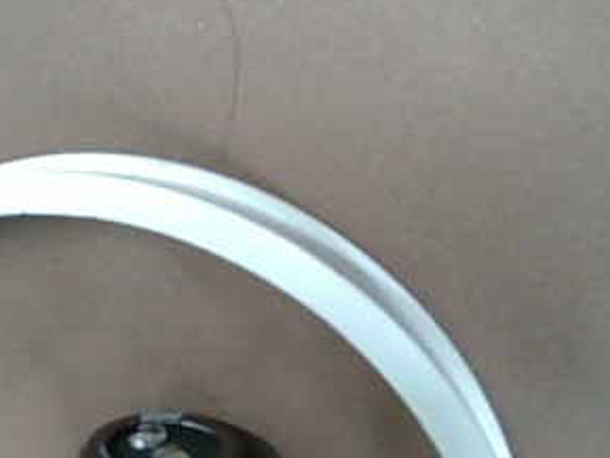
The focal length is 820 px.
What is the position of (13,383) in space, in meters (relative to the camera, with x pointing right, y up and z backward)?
(-0.062, -0.032, -0.165)

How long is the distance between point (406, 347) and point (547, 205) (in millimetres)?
36

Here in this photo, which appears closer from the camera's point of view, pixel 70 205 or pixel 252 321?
pixel 70 205

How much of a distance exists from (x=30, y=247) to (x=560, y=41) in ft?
0.330

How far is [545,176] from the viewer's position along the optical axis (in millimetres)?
139

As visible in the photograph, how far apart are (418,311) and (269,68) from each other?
1.91 inches

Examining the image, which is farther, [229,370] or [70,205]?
[229,370]

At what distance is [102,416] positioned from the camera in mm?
163

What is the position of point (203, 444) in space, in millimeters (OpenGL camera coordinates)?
(-19, -41, -150)

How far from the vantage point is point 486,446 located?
0.126m

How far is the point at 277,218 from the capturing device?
0.142m

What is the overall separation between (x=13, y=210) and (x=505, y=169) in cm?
8.1

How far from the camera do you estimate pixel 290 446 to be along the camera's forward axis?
0.516 feet

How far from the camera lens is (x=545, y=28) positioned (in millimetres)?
135

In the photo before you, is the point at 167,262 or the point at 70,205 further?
the point at 167,262

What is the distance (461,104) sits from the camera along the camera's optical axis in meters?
0.139

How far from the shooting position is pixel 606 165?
0.451 feet

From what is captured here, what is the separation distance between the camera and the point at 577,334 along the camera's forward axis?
14.4 centimetres

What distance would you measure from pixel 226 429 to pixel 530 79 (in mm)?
82

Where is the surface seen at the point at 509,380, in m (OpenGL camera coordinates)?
(0.035, -0.027, -0.147)
